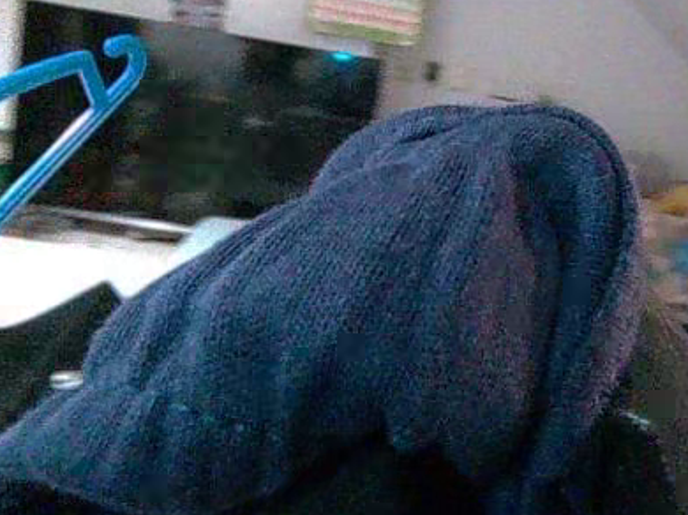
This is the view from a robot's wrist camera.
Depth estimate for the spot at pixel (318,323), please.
0.062 meters, roughly.
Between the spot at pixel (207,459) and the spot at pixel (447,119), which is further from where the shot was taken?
the spot at pixel (447,119)
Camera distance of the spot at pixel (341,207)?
The depth is 0.068 meters.
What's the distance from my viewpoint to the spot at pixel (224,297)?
I'd say 0.065 meters.
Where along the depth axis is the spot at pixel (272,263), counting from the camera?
Roughly 0.066 meters.
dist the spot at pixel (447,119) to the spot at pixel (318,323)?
Roughly 0.041 meters.
